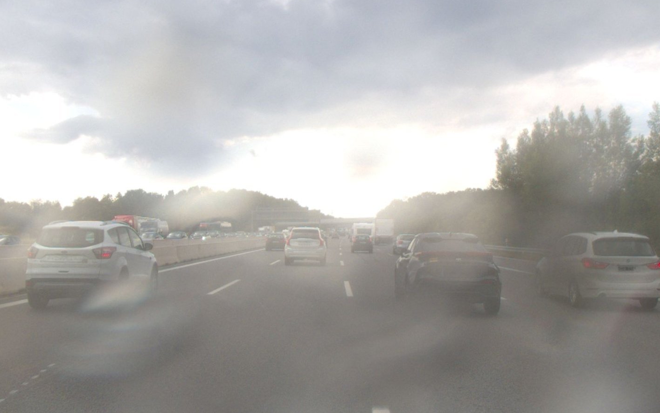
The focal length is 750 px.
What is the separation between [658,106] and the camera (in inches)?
1450

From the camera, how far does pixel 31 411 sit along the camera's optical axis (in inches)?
256

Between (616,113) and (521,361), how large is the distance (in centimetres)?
4571

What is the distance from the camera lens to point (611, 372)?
8493 millimetres

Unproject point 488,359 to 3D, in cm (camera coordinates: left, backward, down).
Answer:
(-199, -942, 183)

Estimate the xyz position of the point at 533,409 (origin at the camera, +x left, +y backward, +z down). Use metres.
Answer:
(-1.80, -6.63, 1.72)

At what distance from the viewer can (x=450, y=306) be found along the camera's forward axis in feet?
43.6

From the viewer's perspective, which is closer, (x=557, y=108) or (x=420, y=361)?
(x=420, y=361)

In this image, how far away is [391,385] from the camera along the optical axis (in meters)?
7.80

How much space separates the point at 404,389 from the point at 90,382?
323 cm

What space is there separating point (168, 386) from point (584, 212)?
158 feet

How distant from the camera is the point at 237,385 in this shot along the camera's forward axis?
25.0ft

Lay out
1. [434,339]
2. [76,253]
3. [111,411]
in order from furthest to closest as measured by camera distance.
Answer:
[76,253] > [434,339] > [111,411]

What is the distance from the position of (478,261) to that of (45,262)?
7.32 meters

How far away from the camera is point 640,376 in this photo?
8.27 meters

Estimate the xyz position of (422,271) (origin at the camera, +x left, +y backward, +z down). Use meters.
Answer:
(-1.61, -13.11, 1.08)

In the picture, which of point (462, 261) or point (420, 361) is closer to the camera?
point (420, 361)

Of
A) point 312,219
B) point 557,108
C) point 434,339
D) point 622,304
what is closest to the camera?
point 434,339

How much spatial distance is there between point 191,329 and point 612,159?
4423 cm

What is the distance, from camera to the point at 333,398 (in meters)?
7.03

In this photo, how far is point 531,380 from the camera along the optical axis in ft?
26.4

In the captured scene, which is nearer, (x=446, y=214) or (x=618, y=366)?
(x=618, y=366)

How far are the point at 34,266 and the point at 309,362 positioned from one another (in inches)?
237
